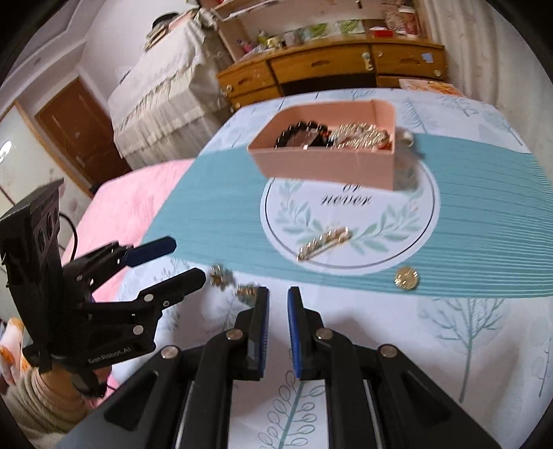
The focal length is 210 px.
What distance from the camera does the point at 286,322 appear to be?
0.166 meters

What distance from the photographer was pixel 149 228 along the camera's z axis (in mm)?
333

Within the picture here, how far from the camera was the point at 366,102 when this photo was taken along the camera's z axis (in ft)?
0.752

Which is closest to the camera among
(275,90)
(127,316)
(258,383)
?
(127,316)

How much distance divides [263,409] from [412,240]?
19.1cm

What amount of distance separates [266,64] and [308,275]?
1.092 metres

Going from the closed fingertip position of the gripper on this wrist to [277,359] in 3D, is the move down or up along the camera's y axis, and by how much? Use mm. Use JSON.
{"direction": "down", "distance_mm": 61}

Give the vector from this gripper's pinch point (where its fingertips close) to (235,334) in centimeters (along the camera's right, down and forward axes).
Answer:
(-1.8, 0.3, -5.0)

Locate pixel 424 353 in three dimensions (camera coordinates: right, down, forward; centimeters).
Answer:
(10.8, 8.5, 11.0)

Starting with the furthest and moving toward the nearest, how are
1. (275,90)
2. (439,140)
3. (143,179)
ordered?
(275,90) > (143,179) > (439,140)

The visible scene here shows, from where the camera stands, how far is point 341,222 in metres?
0.199

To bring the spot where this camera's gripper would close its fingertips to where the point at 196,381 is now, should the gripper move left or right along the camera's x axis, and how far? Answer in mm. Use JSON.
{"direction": "left", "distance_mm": 27}

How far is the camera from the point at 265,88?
931mm

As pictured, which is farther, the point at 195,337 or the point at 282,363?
the point at 195,337

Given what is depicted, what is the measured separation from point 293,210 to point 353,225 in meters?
0.068

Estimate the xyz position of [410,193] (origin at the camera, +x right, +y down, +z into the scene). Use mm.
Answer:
(138, -47, 186)

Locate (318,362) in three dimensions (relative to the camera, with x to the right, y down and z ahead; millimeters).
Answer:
(15, 47, 68)

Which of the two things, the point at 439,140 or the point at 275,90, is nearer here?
the point at 439,140

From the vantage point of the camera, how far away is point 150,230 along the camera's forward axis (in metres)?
0.329

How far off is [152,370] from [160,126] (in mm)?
1694

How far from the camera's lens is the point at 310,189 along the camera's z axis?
0.777ft

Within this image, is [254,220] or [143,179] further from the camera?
[143,179]

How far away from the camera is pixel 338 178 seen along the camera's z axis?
220 mm

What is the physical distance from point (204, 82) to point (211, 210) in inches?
47.21

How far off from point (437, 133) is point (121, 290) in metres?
0.555

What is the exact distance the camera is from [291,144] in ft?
0.868

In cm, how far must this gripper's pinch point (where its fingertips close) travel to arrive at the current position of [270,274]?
6.8
